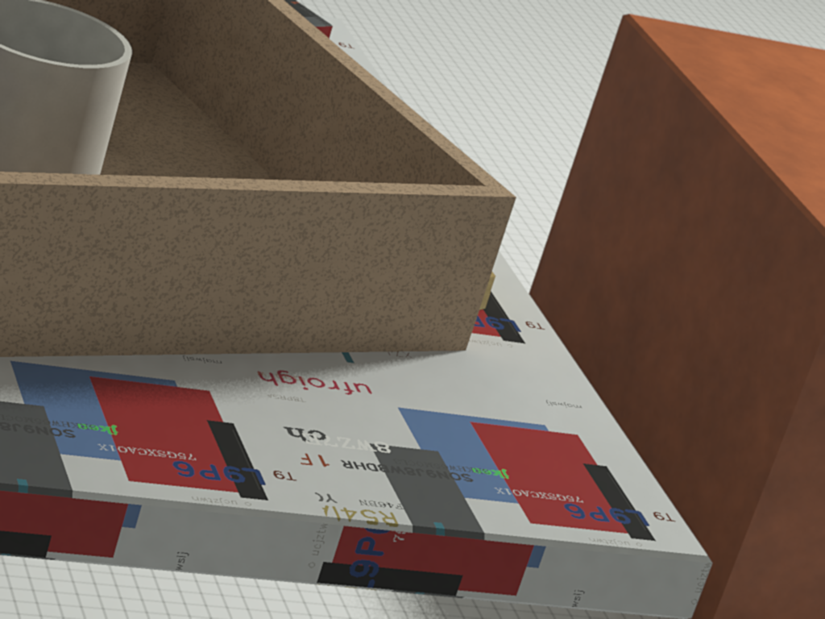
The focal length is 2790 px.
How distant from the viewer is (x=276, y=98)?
4.324 feet

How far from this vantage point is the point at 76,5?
1.372 meters

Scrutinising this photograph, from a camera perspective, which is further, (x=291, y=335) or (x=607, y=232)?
(x=607, y=232)

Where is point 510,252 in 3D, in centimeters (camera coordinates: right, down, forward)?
(10.9, -6.3, 309.3)

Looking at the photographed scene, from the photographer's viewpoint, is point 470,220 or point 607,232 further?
point 607,232

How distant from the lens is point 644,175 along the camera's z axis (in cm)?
262.2

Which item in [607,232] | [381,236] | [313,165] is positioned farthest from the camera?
[607,232]

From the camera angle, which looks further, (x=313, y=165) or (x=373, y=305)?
(x=313, y=165)

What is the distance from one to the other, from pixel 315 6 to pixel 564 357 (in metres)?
2.482

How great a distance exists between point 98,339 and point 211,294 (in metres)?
0.051

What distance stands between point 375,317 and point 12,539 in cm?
22.8

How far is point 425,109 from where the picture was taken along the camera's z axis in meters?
3.437

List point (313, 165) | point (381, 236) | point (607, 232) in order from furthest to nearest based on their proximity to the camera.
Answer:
point (607, 232) > point (313, 165) > point (381, 236)

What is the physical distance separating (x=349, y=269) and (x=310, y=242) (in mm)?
26

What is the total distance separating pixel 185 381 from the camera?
1109 millimetres

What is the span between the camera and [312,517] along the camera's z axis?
3.410 ft

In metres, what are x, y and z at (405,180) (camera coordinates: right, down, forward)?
(-0.003, -0.057, 1.233)

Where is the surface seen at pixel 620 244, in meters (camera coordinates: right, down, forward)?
(0.198, -0.062, 2.649)

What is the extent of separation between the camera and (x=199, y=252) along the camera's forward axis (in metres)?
1.108

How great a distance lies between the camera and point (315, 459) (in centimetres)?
108.0

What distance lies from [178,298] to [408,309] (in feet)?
0.378

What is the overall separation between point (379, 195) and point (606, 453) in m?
0.144

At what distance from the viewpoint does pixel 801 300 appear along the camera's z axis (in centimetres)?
232.4
